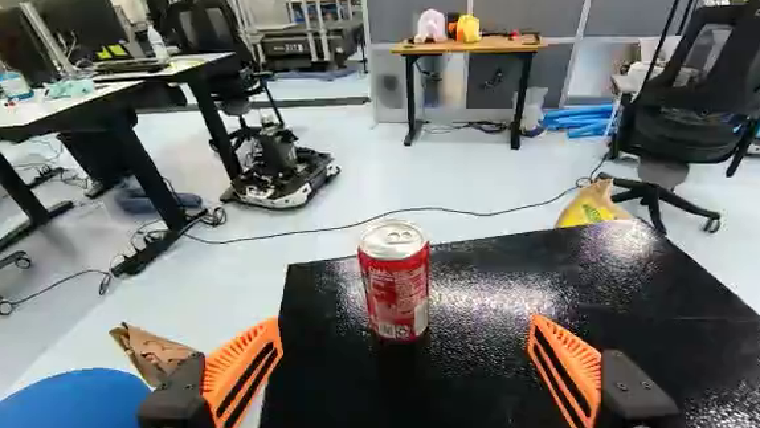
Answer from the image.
Checking the red can at pixel (393,251) against the brown bag at pixel (155,354), the one with less depth is the red can.
Between the brown bag at pixel (155,354) and the red can at pixel (393,251), the distance is 100.4 cm.
The true width of the red can at pixel (393,251) is 5.4 cm.
